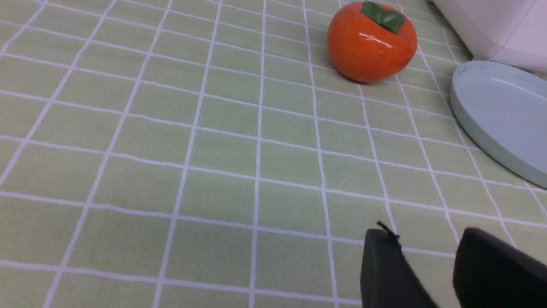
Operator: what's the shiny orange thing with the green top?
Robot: it looks like a persimmon.
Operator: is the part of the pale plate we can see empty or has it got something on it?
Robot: empty
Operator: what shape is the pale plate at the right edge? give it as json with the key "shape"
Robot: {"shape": "round"}
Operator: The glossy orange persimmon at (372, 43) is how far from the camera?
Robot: roughly 33.0 centimetres
